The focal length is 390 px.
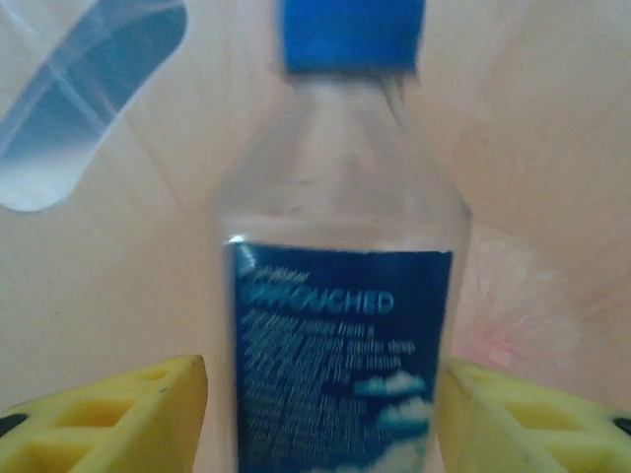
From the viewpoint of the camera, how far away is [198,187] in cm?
38.1

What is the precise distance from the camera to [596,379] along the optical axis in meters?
0.269

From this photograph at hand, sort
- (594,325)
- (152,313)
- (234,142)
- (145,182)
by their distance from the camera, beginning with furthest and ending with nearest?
(152,313) → (145,182) → (234,142) → (594,325)

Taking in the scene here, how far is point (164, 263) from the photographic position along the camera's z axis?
1.362 ft

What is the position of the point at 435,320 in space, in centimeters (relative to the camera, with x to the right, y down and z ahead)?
(2.5, 1.7, 7.8)

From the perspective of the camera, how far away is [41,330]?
455 millimetres

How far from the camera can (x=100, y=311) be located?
43.0 centimetres

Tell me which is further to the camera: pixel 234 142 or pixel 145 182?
pixel 145 182

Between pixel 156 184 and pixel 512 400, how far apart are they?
36.5cm

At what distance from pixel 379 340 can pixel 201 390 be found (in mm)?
46

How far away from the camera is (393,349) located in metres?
0.077

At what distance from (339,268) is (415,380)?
0.029 meters

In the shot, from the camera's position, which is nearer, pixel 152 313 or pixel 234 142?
pixel 234 142

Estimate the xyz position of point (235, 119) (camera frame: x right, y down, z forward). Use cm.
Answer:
(-6.2, -9.3, 30.7)

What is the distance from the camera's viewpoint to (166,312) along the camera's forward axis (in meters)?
0.404

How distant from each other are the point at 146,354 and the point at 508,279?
34.8 centimetres

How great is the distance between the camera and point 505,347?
0.953ft

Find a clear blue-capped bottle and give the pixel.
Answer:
(340,325)
